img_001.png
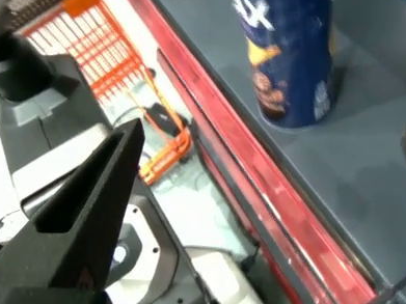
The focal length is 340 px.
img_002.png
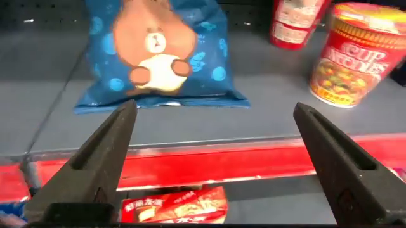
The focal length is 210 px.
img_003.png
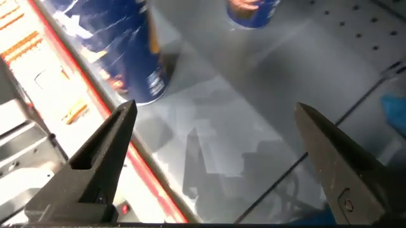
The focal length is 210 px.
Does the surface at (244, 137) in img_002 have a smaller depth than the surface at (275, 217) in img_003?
No.
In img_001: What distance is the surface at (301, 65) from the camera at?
0.226 m.
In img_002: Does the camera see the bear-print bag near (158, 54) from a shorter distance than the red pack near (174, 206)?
Yes.
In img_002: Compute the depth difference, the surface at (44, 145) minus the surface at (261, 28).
-0.245 m.
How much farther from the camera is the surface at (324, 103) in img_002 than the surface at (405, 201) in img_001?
0.065 m.
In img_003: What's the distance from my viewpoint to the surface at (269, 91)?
0.255 m.
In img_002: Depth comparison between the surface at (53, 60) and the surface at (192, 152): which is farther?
The surface at (53, 60).
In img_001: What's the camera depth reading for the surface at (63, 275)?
0.073 m.
